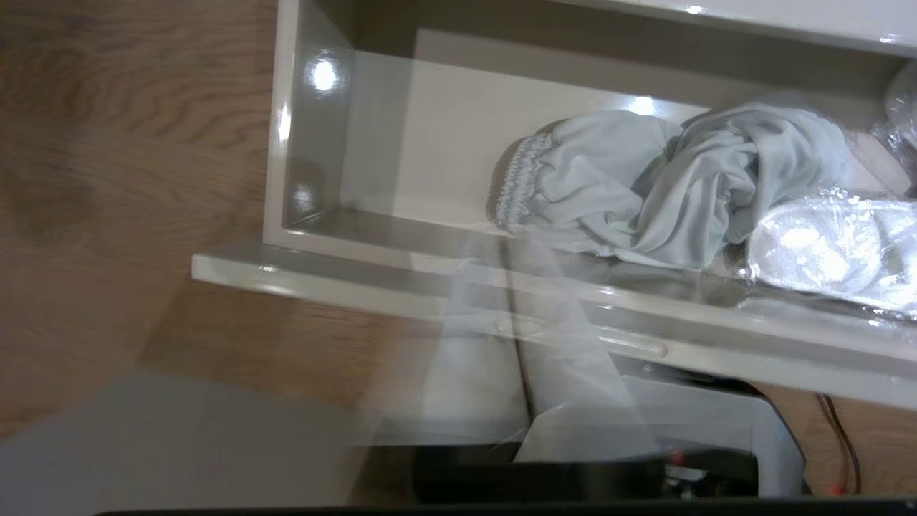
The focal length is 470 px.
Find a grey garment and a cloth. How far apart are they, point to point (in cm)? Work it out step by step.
Grey garment: at (628, 199), depth ≈ 44.1 cm
Cloth: at (832, 244), depth ≈ 45.4 cm
Offset in the image plane ≈ 21.2 cm
Depth offset = 45.4 - 44.1 = 1.3 cm
Straight-line distance = √(offset in the image plane² + depth offset²) = √(21.2² + 1.3²) = 21.2 cm
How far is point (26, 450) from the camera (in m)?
0.800
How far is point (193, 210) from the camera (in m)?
0.953
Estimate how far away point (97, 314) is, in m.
1.022
